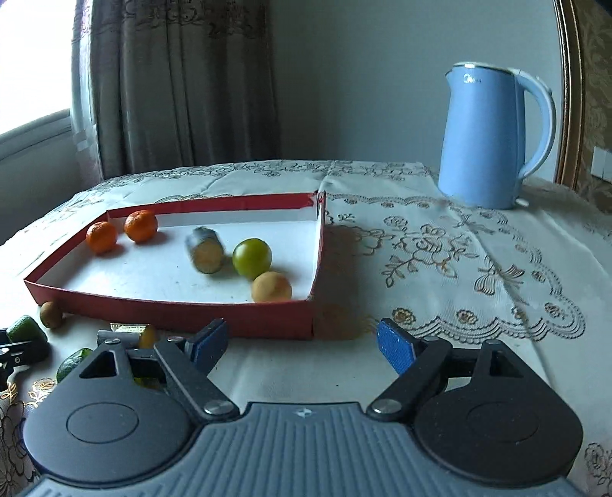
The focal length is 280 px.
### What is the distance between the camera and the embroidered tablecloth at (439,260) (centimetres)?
26.2 centimetres

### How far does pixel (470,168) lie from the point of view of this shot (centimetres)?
37.6 centimetres

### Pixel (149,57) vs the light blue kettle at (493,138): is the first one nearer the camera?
nope

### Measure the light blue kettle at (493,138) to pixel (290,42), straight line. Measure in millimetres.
1116 millimetres

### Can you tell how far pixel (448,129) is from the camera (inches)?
15.9 inches

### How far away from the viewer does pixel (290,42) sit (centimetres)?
104.0 centimetres

